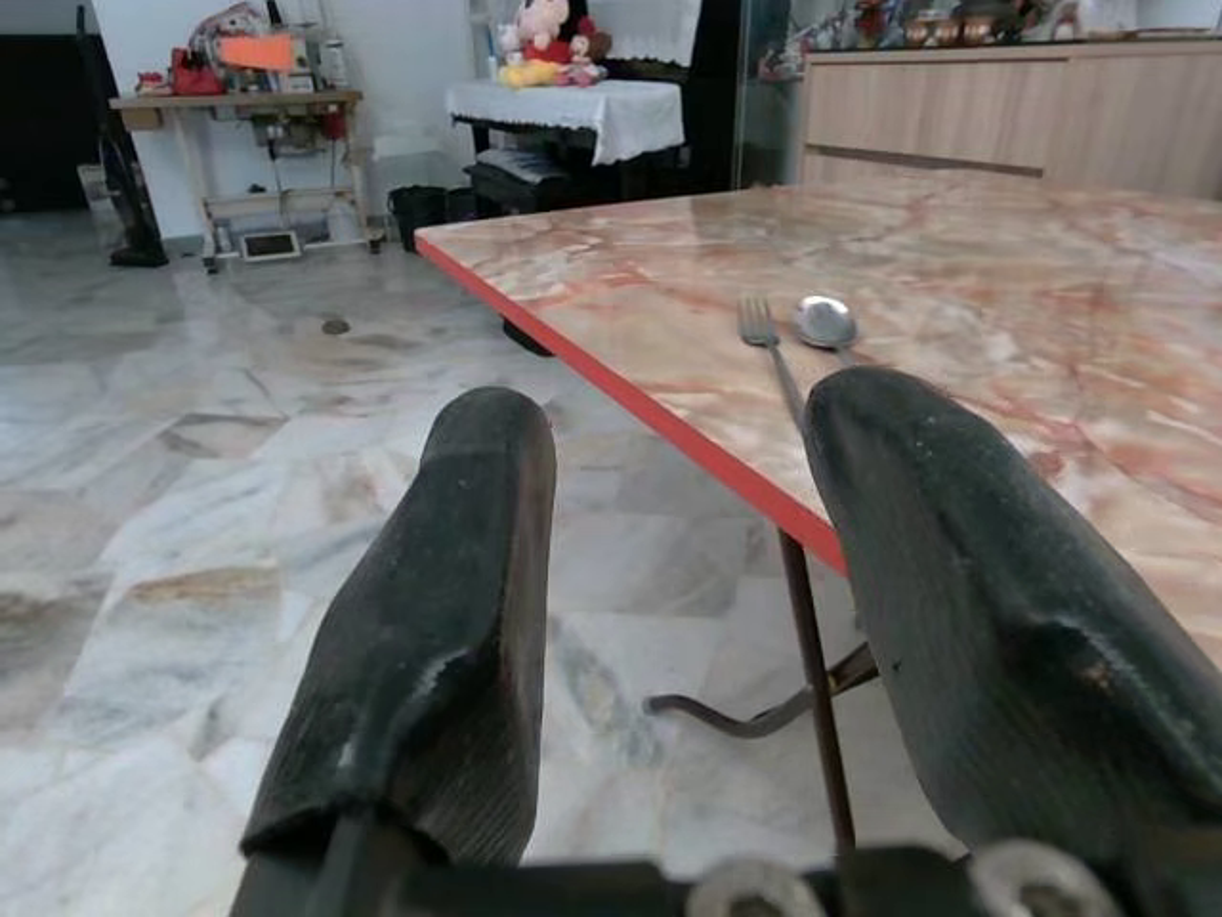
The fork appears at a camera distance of 508mm.
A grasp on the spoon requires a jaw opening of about 40mm.
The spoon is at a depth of 482mm.
